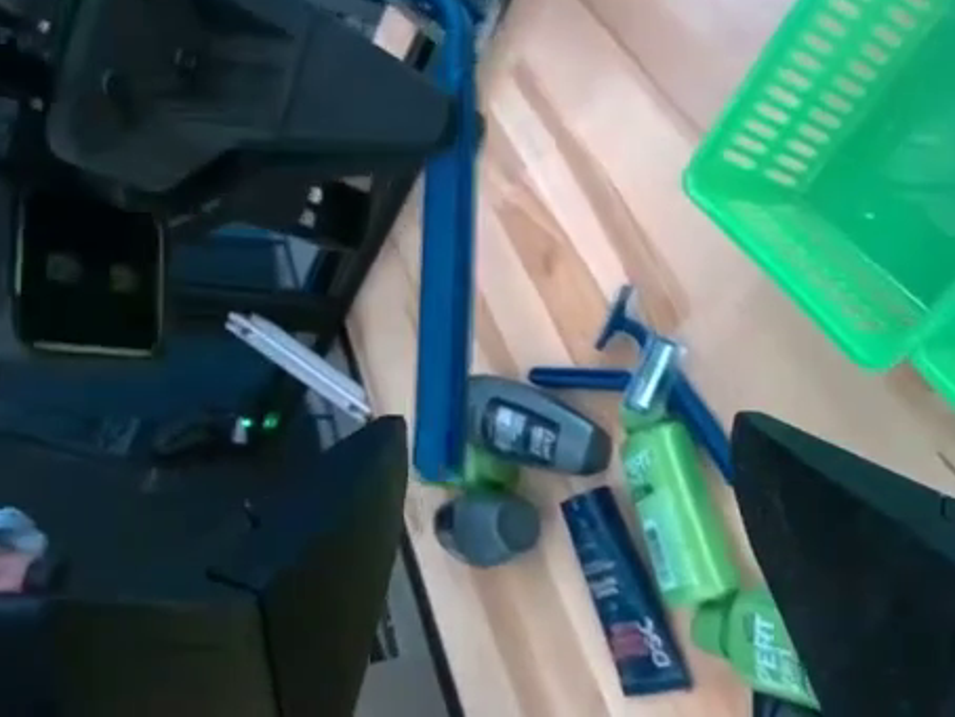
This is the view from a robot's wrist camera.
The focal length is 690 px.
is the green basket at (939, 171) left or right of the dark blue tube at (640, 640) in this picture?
right
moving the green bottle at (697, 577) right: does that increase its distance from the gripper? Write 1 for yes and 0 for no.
1
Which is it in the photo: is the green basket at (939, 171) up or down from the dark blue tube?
up
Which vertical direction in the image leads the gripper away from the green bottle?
up
